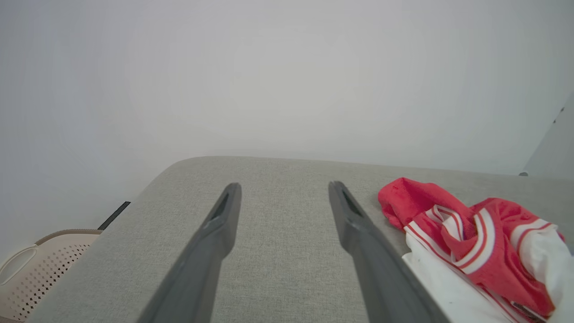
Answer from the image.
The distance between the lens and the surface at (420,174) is 17.0 in.
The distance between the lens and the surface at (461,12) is 18.1 in.
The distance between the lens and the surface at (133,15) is 19.6 in.
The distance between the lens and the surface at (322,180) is 16.6 in.
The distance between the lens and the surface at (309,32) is 19.6 in.
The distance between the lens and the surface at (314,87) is 22.1 in.
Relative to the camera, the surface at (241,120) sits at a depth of 24.4 in.
